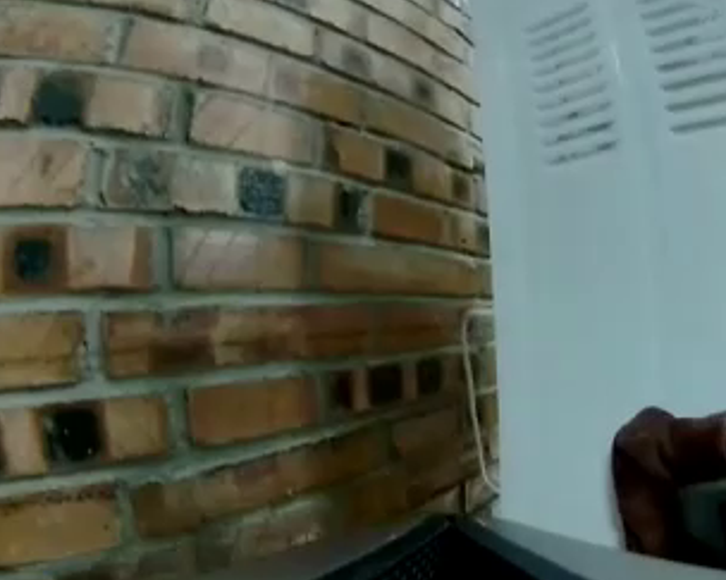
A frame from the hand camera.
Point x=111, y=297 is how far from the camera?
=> Roughly 24.3 cm.
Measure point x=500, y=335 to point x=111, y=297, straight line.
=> Just about 27.6 cm.
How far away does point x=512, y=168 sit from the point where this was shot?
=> The camera is 23.5 cm from point x=512, y=168.
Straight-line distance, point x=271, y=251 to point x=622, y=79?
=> ~28.8 cm
